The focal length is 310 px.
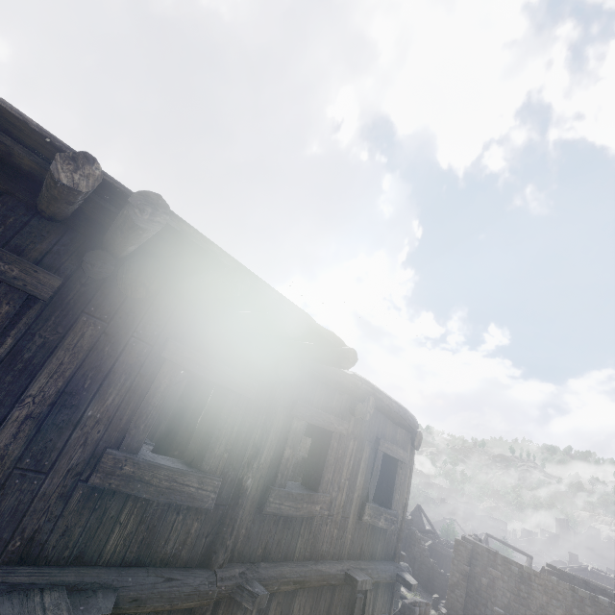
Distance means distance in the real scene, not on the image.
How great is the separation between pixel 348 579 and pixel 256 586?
80.4 inches

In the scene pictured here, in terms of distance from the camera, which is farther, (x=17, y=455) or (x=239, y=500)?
(x=239, y=500)

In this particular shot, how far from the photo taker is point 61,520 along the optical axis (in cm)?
254

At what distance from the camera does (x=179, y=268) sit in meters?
3.12

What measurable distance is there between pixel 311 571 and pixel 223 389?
9.63 ft

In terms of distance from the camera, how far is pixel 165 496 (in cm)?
307

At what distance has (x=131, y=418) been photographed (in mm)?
2988

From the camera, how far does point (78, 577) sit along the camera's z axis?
8.25 feet

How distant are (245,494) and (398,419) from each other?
12.6 ft

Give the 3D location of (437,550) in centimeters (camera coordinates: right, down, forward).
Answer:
(1638, 3053, 3869)

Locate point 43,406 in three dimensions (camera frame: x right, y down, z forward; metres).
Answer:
(-2.17, 0.82, 2.53)

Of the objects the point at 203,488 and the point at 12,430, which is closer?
the point at 12,430

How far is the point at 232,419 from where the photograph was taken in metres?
3.74

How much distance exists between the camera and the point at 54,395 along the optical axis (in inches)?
102

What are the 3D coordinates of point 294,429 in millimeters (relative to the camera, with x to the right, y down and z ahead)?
(-187, 1756, 4441)

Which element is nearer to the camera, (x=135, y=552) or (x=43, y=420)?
(x=43, y=420)

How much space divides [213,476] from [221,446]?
31 cm

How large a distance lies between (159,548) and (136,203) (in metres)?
3.33

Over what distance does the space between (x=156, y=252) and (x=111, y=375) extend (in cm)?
124

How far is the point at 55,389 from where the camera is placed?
259 cm

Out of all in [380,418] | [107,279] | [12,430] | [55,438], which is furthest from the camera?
[380,418]

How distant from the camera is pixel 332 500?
496cm

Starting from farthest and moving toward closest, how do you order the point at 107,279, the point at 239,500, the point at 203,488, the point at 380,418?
1. the point at 380,418
2. the point at 239,500
3. the point at 203,488
4. the point at 107,279
